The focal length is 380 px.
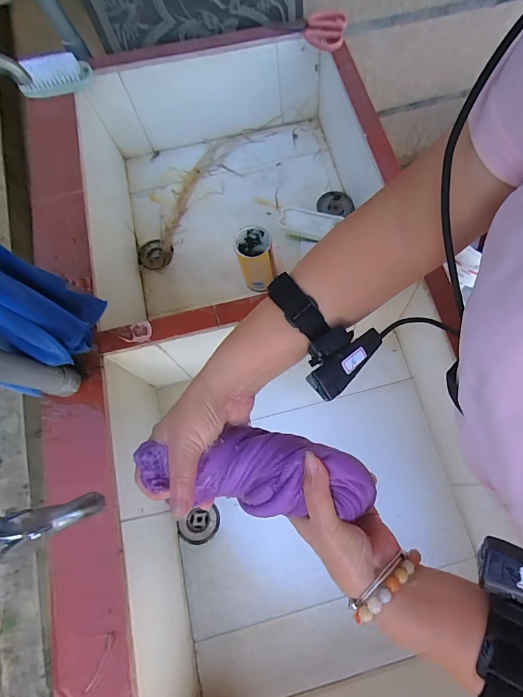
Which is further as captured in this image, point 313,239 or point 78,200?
point 313,239

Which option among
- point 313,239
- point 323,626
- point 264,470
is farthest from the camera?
point 313,239

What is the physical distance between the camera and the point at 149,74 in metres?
0.72

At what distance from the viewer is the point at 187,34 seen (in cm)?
75.1

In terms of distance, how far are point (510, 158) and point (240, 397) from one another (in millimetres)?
253

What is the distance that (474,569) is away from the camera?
1.723 ft

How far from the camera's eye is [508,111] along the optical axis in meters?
0.18

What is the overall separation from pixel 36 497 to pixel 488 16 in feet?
5.74

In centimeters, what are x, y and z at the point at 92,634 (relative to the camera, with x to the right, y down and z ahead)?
(-17.3, 30.8, 42.2)

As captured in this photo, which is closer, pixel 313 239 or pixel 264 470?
pixel 264 470

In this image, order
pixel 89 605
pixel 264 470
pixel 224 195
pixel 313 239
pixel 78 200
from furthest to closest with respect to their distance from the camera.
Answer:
1. pixel 224 195
2. pixel 313 239
3. pixel 78 200
4. pixel 89 605
5. pixel 264 470

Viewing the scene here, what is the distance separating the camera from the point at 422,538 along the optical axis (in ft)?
1.82

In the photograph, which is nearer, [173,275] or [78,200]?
[78,200]

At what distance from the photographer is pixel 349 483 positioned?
294mm

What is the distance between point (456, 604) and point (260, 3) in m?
0.98

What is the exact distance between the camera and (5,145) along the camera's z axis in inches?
64.20

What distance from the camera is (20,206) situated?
158.7 cm

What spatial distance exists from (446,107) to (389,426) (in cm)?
98.1

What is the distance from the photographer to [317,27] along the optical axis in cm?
70.4

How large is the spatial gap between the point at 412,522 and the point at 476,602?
348 millimetres

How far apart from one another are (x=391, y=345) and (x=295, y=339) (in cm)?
40.6

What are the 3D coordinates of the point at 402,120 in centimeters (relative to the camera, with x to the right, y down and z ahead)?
(41.9, -64.8, 105.0)

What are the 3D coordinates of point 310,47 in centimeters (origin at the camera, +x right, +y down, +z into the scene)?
(10.6, -56.9, 72.7)
